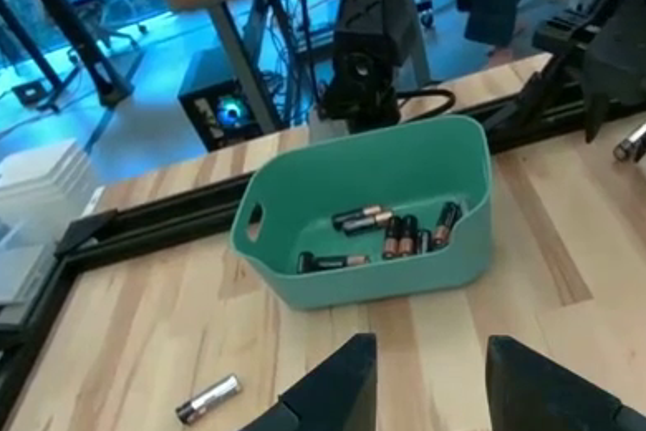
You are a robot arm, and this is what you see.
The teal tray near [406, 166] stays where it is. Does the black-and-copper battery near [226, 388] need to be moved left or right to reach it?
[1] right
[2] left
Answer: [1]
To drag the black-and-copper battery near [226, 388] across to the teal tray near [406, 166], does it go up or down in the image?
[1] down
[2] up
Answer: [2]
Select right or left: where is the Duracell battery near [370, 211] relative to the black-and-copper battery near [226, 388] in the photo?
[1] right
[2] left
Answer: [1]
